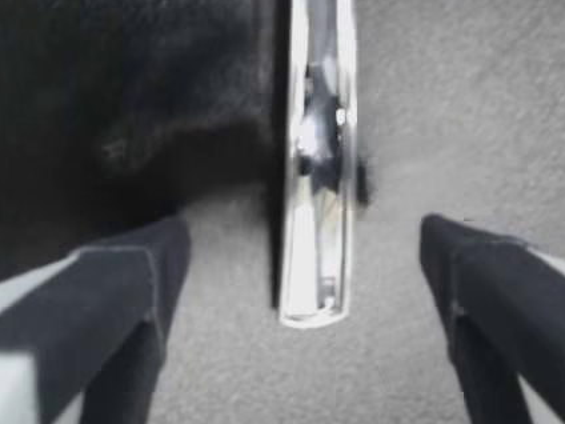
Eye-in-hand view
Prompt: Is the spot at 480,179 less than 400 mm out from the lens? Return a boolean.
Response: True

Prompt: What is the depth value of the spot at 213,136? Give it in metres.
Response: 0.158 m

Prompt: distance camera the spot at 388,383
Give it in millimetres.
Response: 189 mm

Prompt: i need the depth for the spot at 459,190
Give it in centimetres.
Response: 17.4 cm

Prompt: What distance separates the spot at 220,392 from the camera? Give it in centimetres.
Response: 18.0 cm

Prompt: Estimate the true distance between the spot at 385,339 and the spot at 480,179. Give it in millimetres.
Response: 40 mm

